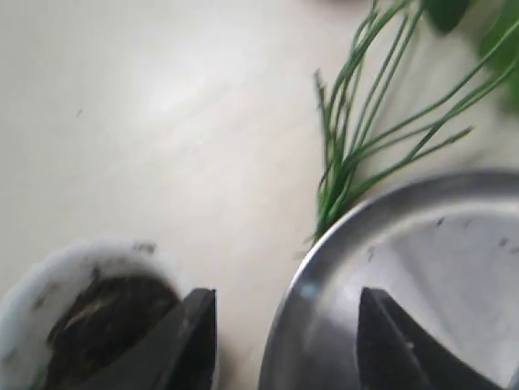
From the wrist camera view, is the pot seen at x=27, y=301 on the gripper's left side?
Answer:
yep
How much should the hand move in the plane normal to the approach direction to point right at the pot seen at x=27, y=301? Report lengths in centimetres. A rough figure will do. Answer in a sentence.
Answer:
The sideways and vertical offset from the gripper's axis to the pot seen at x=27, y=301 is 13 centimetres left and 6 centimetres down.
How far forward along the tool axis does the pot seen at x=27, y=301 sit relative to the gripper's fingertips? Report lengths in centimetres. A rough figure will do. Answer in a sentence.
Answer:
The approach-axis offset between the TCP and the pot seen at x=27, y=301 is 10 centimetres.
